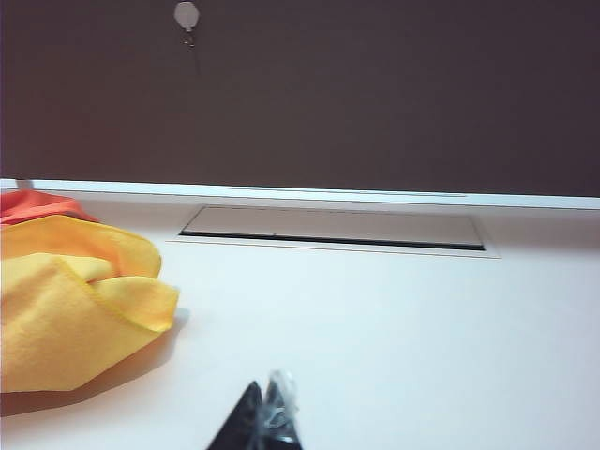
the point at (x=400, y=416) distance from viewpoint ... 29 centimeters
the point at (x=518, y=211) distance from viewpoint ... 59 centimeters
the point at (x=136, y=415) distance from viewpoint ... 29 centimeters
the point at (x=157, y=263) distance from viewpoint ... 39 centimeters
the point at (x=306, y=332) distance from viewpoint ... 37 centimeters
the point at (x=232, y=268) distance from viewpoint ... 46 centimeters
